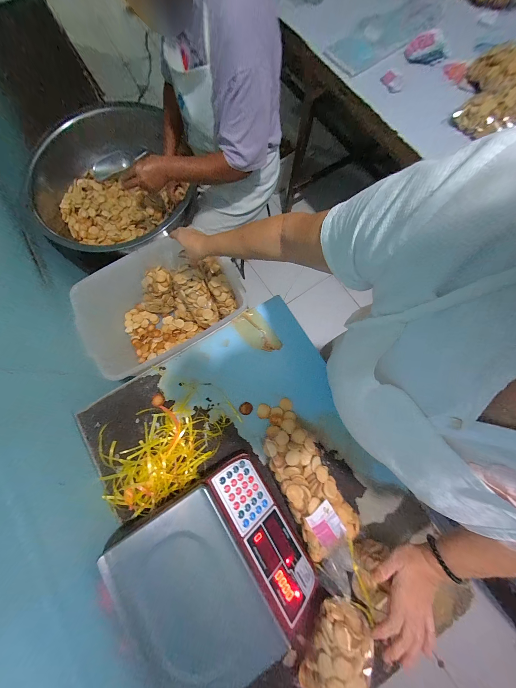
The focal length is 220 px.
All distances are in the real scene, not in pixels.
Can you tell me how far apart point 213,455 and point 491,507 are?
46.9 cm

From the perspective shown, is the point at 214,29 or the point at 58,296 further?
the point at 58,296

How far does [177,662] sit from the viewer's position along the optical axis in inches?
14.99

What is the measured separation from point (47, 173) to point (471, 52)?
1609 mm

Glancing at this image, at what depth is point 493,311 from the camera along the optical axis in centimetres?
15.6

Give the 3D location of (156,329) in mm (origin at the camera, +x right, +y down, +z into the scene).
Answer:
(-371, -53, 819)

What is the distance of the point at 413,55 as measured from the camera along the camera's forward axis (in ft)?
2.428

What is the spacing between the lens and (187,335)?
31.10 inches

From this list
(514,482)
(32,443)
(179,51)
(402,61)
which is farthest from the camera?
(402,61)

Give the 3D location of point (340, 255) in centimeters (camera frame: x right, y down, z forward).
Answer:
(9.7, -10.3, 26.1)

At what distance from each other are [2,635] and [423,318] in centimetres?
66.8

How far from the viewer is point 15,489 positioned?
431 mm

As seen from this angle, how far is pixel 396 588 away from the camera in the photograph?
0.379 meters

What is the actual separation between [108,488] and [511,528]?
0.690m

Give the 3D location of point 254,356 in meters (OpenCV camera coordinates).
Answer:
(-0.008, 0.032, 0.574)

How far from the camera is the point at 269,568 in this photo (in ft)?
1.395

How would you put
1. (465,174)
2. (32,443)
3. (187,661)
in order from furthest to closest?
1. (32,443)
2. (187,661)
3. (465,174)

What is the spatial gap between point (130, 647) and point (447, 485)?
578 mm

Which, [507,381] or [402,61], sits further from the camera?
[402,61]

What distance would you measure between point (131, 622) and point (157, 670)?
3.22 inches

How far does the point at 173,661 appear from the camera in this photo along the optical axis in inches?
15.02

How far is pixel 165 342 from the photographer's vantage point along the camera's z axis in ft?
2.624

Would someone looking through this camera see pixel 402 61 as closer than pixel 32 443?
No
